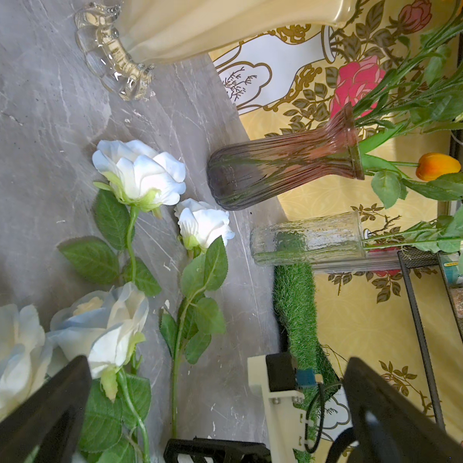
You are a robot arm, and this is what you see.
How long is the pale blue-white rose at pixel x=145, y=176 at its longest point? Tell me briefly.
Somewhere around 0.088 metres.
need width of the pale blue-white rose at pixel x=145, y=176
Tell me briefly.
That'd be about 0.054 metres.
